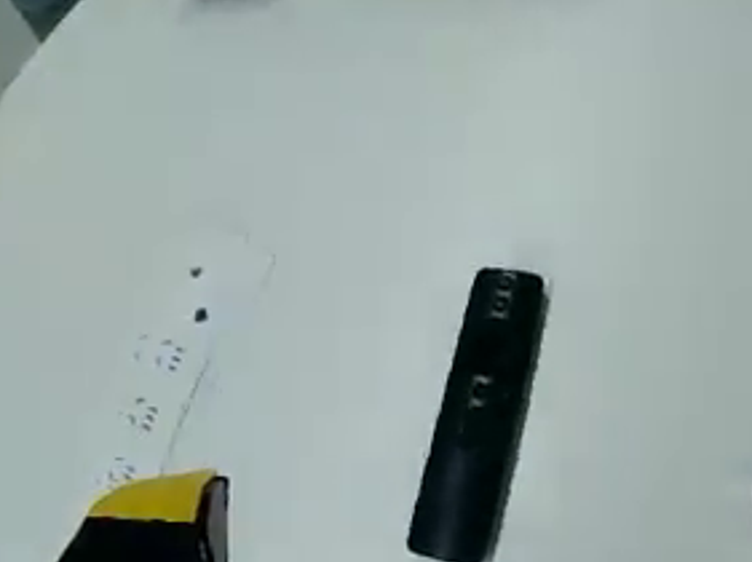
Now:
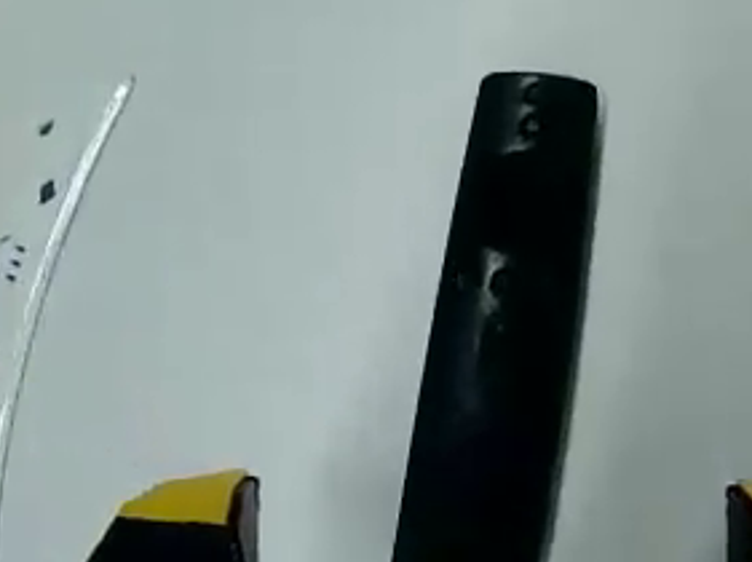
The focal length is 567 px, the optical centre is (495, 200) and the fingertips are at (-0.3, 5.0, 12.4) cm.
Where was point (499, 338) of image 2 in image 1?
[475, 423]
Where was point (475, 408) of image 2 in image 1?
[459, 459]
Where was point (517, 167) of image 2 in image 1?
[493, 327]
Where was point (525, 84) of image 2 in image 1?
[501, 277]
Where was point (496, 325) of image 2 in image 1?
[474, 414]
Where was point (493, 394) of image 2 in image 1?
[470, 456]
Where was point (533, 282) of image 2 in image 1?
[498, 394]
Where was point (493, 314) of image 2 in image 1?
[474, 408]
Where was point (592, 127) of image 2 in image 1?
[538, 306]
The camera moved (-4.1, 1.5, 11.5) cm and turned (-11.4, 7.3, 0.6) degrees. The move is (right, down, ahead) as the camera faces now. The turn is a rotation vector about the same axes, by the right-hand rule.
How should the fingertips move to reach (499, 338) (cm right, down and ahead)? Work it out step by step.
Match in image 1: (475, 423)
Lens distortion: small
Without the rotation = (475, 423) rotated by (11.4, -7.3, -0.6) degrees = (407, 303)
Disparity in x = 407 − 499 = -92 px
Pixels from centre = 407 − 495 = -88 px
Depth = (focal length × move right − pixels from centre × move ahead) / disparity = (567 × (-4.1) − (-88) × 11.5) / (-92) = (-2324.7 − (-1012)) / (-92) = -1312.7 / (-92) = 14.3 cm
Right of the camera = (x − centre x) × depth / focal length = (499 − 495) × 14.3 / 567 = 0.1 cm
Down from the camera = (y − centre y) × depth / focal length = (338 − 200) × 14.3 / 567 = 3.5 cm
From the fingertips = (right, down, depth) − fingertips = (0.1, 3.5, 14.3) − (-0.3, 5.0, 12.4) = (0.4, -1.5, 1.9) cm
Between the fingers? no
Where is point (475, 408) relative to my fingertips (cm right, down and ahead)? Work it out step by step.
Match in image 1: (459, 459)
Lens distortion: large, but it has little effect on this depth
Without the rotation = (459, 459) rotated by (11.4, -7.3, -0.6) degrees = (392, 336)
Disparity in x = 392 − 475 = -83 px
Pixels from centre = 392 − 495 = -103 px
Depth = (focal length × move right − pixels from centre × move ahead) / disparity = (567 × (-4.1) − (-103) × 11.5) / (-83) = (-2324.7 − (-1184.5)) / (-83) = -1140.2 / (-83) = 13.7 cm
Right of the camera ≈ -0.5 cm
Down from the camera ≈ 5.3 cm
From the fingertips = (right, down, depth) − fingertips = (-0.5, 5.3, 13.7) − (-0.3, 5.0, 12.4) = (-0.2, 0.3, 1.3) cm
Between the fingers? maybe
